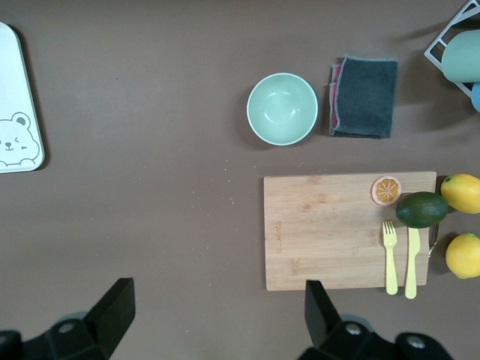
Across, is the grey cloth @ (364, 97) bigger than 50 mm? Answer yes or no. yes
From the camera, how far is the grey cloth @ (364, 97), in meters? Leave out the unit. 0.521
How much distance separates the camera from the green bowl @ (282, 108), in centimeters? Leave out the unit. 53.0
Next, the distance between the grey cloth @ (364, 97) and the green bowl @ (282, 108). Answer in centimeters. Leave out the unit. 14.8
